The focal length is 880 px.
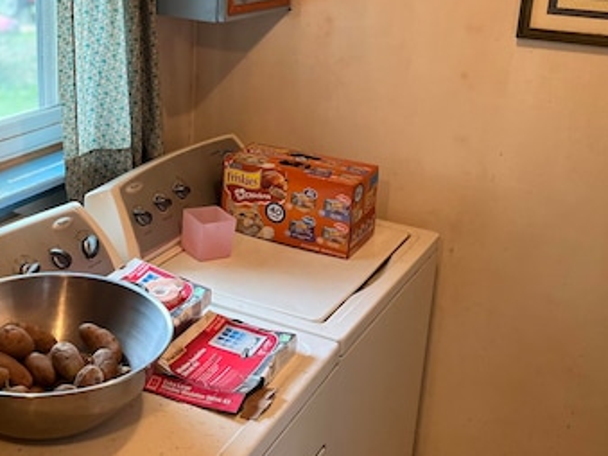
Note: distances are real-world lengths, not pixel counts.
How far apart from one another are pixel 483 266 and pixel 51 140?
108 cm

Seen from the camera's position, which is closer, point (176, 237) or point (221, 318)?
point (221, 318)

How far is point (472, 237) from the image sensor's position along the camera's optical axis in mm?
2196

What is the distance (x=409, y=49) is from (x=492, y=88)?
21cm

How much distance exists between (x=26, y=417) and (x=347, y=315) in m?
0.71

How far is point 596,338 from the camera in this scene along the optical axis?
2152mm

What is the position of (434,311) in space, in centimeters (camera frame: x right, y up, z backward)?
(33, -21, -230)

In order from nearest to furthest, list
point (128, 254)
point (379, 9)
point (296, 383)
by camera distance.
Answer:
1. point (296, 383)
2. point (128, 254)
3. point (379, 9)

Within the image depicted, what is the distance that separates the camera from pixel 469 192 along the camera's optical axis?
7.09 feet

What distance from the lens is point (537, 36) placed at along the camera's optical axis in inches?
77.6

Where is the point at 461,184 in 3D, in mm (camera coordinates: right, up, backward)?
(378, 108, -2161)

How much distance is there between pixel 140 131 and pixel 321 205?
473 mm

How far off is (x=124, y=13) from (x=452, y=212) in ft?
3.03

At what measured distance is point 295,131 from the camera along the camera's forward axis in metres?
2.30

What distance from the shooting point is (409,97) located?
2.14m

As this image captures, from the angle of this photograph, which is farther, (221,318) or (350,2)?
(350,2)

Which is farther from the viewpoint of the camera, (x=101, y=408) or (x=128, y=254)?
(x=128, y=254)

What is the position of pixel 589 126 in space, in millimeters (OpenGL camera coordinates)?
(627, 227, -2001)

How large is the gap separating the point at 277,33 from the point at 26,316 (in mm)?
1075

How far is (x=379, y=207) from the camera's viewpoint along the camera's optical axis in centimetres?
228

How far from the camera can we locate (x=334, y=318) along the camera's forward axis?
67.3 inches

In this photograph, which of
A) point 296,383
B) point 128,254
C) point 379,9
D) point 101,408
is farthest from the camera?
point 379,9

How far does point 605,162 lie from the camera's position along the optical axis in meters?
2.01
